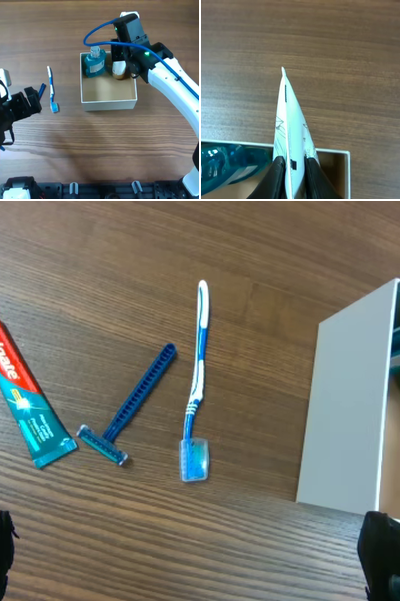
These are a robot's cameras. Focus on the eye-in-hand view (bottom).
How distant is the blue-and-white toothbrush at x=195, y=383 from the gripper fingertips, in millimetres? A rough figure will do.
About 233 mm

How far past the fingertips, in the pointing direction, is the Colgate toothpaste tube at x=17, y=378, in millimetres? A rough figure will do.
About 188 mm

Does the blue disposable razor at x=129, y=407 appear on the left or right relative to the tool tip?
Left

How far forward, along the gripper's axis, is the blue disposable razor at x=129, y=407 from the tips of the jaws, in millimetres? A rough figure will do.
About 202 mm

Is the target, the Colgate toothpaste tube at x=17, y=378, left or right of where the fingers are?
Left

